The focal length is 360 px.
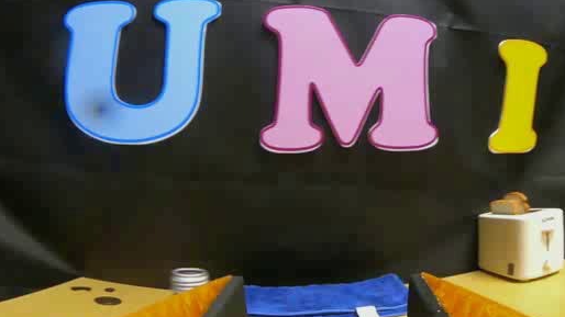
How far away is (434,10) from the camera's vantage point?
61.6 cm

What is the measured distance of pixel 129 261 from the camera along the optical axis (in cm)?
63.5

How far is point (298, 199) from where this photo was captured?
0.634 meters

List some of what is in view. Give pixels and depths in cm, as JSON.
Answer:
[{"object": "folded blue towel", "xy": [325, 298], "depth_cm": 58.3}, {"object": "white toaster", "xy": [522, 240], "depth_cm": 53.5}]

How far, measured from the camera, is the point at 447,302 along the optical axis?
0.116 meters

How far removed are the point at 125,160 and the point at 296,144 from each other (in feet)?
1.055

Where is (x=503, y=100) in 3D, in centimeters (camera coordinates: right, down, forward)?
(46.4, -12.8, 62.4)

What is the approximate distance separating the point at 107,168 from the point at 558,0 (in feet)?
3.596

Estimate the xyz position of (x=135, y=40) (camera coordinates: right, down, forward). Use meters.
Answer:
(-0.291, -0.247, 0.601)

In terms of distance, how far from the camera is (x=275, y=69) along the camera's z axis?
2.025 ft

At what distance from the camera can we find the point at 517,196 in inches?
24.34

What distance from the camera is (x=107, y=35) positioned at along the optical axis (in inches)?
23.35

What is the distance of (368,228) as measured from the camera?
643mm

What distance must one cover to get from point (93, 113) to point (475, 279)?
32.97 inches

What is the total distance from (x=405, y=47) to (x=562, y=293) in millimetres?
603
